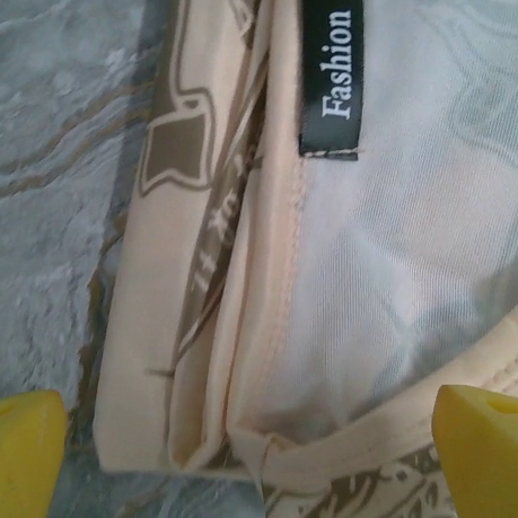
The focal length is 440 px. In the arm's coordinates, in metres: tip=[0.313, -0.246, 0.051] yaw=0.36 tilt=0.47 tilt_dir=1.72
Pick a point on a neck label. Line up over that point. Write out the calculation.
Neck label: pixel (332, 67)
Spot straight below the gripper: (241, 392)
Offset right in the image ≈ 0.022 m
Offset up in the image ≈ 0.078 m
Image right, in the arm's axes = (cos(yaw), sin(yaw)) = (cos(0.36), sin(0.36)) = (0.936, 0.352)
Image up, in the arm's axes = (-sin(yaw), cos(yaw)) = (-0.352, 0.936)
Move = offset right · image right + offset up · image up = 0.022 · (0.936, 0.352) + 0.078 · (-0.352, 0.936) = (-0.007, 0.081) m
New position = tip + move = (0.313, -0.246) + (-0.007, 0.081) = (0.306, -0.165) m
Distance to move = √((-0.007)² + 0.081²) = 0.081 m
Lined up before the move (within 0.02 m)? 0.081 ≥ 0.02, so no
